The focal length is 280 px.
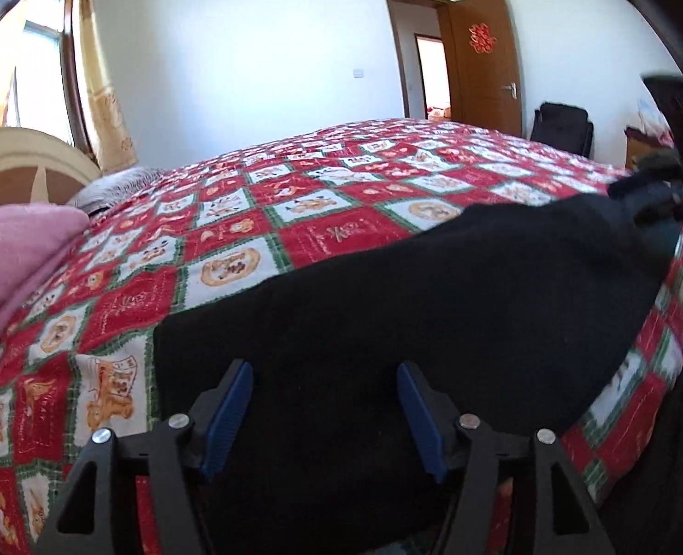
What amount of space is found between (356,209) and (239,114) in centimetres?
220.9

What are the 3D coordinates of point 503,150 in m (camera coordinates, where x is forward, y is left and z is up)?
(0.581, -0.414, 0.325)

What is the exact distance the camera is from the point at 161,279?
0.697ft

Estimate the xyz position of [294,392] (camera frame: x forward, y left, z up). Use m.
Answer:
(0.104, 0.018, -0.045)

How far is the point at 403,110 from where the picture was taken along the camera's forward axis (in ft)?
7.742

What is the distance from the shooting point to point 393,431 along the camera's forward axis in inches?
3.63

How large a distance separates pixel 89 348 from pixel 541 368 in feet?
0.940

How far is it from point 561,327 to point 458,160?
0.459 m

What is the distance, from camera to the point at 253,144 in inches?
81.63

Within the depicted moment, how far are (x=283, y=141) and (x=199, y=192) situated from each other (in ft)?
2.560

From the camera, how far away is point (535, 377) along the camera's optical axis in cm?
9.8

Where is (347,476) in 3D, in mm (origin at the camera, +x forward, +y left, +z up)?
(79, -3, -68)

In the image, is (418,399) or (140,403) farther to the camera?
(140,403)

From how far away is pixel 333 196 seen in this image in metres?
0.326

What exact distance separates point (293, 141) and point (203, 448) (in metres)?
1.121

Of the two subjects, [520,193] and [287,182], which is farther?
[287,182]

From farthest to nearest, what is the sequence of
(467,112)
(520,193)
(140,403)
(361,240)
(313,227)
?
(467,112)
(520,193)
(313,227)
(361,240)
(140,403)

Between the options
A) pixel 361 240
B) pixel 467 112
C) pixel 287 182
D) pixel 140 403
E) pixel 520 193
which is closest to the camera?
pixel 140 403

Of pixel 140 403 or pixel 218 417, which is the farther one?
pixel 140 403

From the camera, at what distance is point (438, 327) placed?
121mm

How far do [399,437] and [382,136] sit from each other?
0.914 m

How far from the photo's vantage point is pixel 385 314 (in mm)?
126

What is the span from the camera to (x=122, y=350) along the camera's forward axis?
0.141 metres
